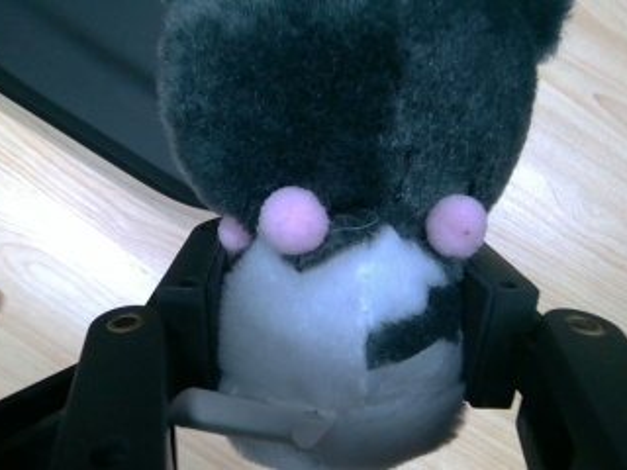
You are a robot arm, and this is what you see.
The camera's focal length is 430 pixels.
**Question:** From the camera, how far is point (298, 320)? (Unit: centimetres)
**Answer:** 7.7 cm

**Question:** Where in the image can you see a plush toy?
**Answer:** (349, 196)

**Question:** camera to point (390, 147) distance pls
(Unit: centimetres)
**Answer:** 7.3 cm

